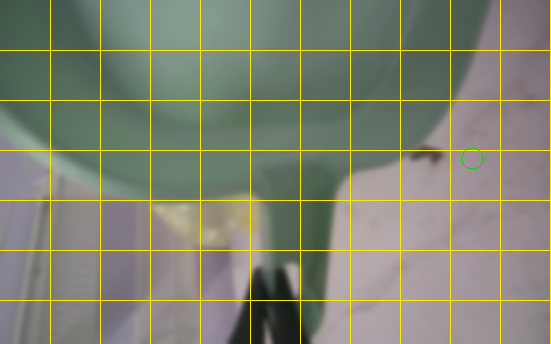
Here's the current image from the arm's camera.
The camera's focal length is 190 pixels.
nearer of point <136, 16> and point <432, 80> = Point <136, 16>
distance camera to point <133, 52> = 6 centimeters
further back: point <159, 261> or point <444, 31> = Point <159, 261>
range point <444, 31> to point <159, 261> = 59 centimeters
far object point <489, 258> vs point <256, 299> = Point <489, 258>
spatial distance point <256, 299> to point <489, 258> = 26 centimeters
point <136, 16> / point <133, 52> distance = 1 centimeter
